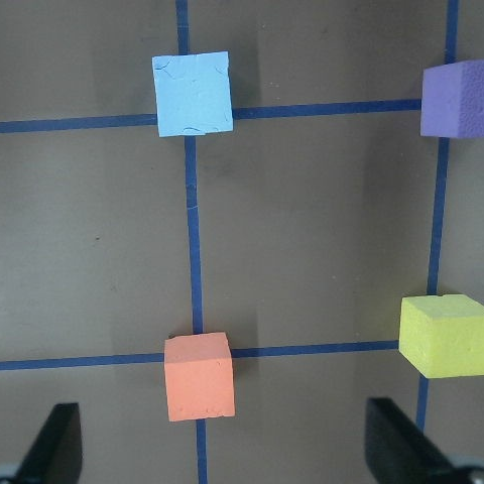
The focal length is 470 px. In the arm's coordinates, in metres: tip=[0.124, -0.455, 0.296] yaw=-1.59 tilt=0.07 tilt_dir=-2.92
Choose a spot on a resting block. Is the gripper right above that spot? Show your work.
Resting block: at (449, 332)
Going straight down, the gripper lands at: (194, 249)
Offset right in the picture ≈ 0.224 m
Offset up in the picture ≈ -0.071 m
Picture right, in the arm's axes = (cos(yaw), sin(yaw)) = (cos(-1.59), sin(-1.59)) = (-0.019, -1.000)
Picture up, in the arm's axes = (-sin(yaw), cos(yaw)) = (1.000, -0.019)
Move = offset right * picture right + offset up * picture up = 0.224 * (-0.019, -1.000) + (-0.071) * (1.000, -0.019) = (-0.075, -0.223) m
Target = tip + move = (0.124, -0.455) + (-0.075, -0.223) = (0.049, -0.678) m
Length of the move = sqrt((-0.075)^2 + (-0.223)^2) = 0.235 m
Lined up (within 0.02 m)? 0.235 >= 0.02, so no
